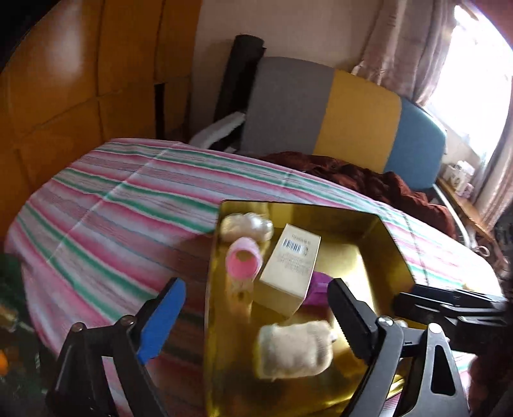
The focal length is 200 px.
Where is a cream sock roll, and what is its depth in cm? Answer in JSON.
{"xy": [293, 349], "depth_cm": 14.6}
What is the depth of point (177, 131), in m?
1.109
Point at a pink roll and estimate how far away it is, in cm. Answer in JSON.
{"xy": [242, 259], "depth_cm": 19.2}
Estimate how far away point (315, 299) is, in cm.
21.8
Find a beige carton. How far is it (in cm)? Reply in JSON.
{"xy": [289, 268], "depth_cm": 20.4}
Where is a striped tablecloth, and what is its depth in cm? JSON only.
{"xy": [128, 205], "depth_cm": 30.9}
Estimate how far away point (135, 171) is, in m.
0.391
